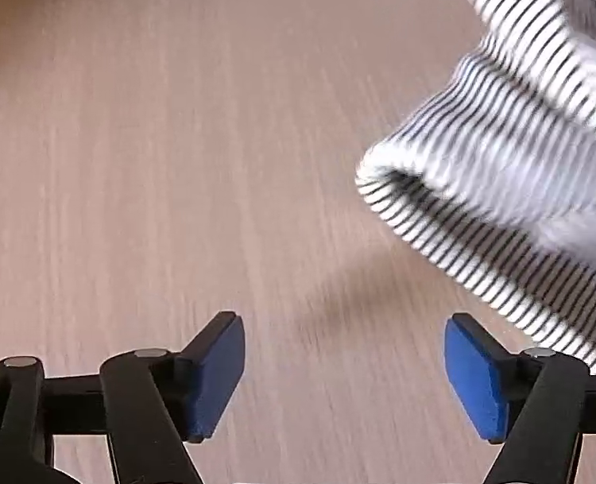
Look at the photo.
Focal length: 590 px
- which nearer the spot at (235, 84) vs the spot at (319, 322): the spot at (319, 322)
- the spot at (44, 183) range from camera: 0.201 m
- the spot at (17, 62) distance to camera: 0.228 m
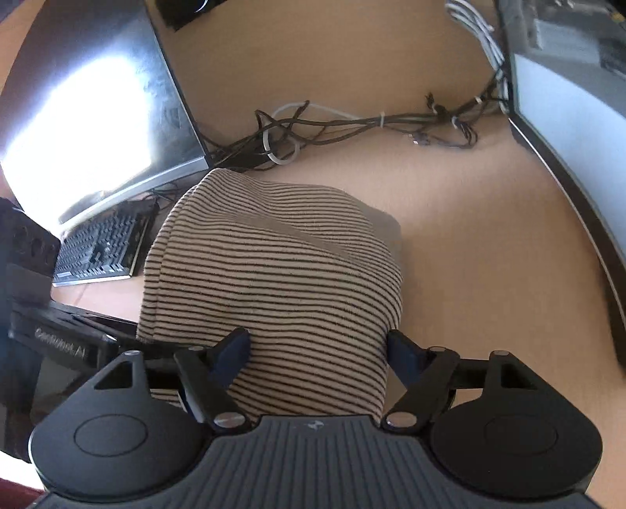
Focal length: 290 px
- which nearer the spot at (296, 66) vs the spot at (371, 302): the spot at (371, 302)
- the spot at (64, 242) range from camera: 0.570 m
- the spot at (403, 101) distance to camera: 0.386 m
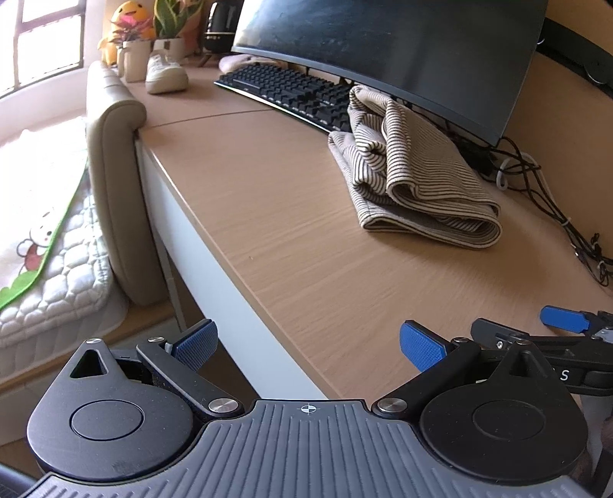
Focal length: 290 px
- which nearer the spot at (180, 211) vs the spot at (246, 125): the spot at (180, 211)
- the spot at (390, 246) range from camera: 0.248 m
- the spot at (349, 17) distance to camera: 0.397 m
